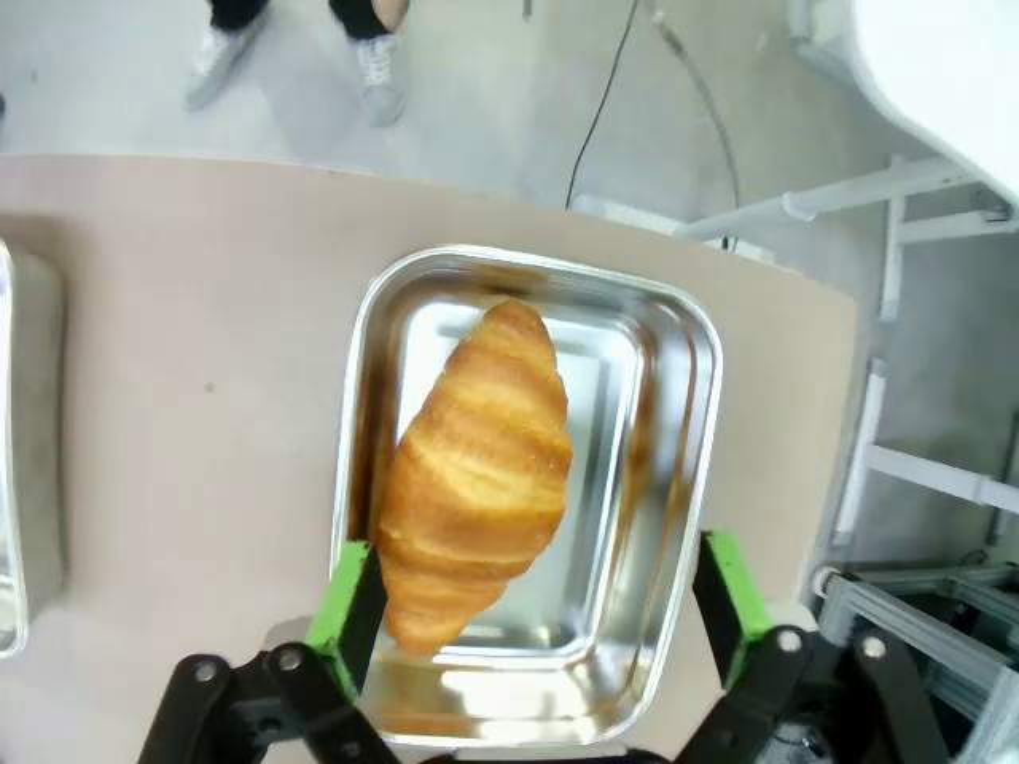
grip width for the golden-brown croissant bread (cm) = 6.4
the shiny steel container distance from viewpoint (cm) = 21.0
the golden-brown croissant bread observed depth (cm) = 19.2
